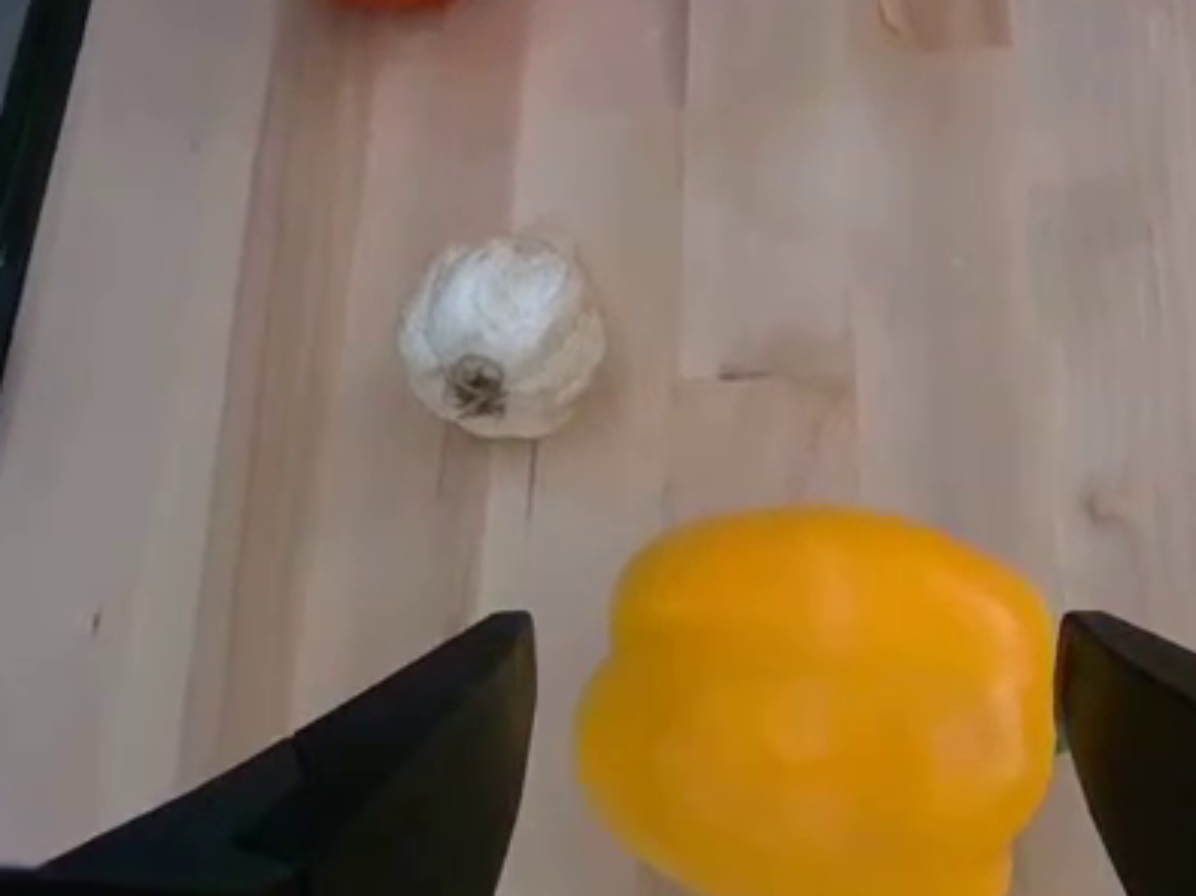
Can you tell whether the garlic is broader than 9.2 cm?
no

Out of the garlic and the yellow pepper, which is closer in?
Checking the garlic against the yellow pepper, the one with less depth is the yellow pepper.

